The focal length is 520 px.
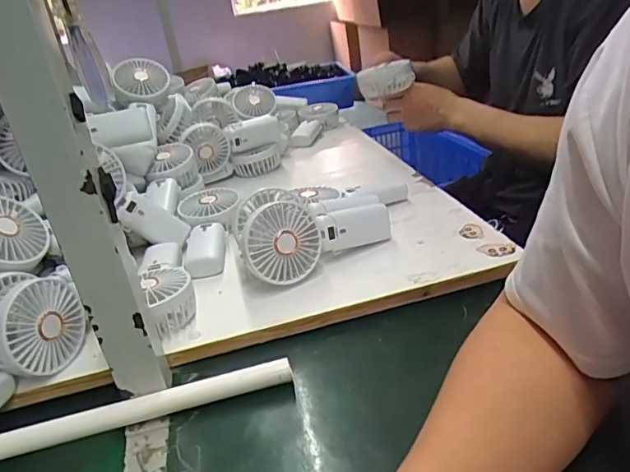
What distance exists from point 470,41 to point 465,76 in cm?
8.2

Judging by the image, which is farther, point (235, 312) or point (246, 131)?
point (246, 131)

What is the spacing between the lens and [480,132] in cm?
86.7

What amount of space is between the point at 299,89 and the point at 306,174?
36.7 centimetres

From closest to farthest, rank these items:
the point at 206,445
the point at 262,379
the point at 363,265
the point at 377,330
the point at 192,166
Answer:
the point at 206,445 → the point at 262,379 → the point at 377,330 → the point at 363,265 → the point at 192,166

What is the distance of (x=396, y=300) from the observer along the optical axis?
0.524m

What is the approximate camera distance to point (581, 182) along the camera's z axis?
0.280 m

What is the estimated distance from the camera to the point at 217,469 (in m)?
0.383

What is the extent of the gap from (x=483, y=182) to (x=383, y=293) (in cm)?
60.3

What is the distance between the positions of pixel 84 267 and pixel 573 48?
74.1cm

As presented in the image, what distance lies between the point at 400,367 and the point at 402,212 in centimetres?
28.2

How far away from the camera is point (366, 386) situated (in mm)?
446

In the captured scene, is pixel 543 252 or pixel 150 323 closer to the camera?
pixel 543 252

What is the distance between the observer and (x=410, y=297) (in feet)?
1.734

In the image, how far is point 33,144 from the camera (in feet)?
1.076

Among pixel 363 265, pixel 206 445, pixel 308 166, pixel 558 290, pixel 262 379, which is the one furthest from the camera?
pixel 308 166

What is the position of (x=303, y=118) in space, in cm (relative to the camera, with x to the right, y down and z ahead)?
(-2.4, -25.5, 112.3)

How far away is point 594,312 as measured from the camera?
1.020 feet

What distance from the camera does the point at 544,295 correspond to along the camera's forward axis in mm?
343

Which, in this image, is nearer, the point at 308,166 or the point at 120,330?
the point at 120,330

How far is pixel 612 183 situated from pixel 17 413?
0.500 m

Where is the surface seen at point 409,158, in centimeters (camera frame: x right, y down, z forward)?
(34.8, -28.7, 190.2)

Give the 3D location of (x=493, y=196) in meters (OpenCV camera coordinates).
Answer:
(0.344, -0.077, 0.992)
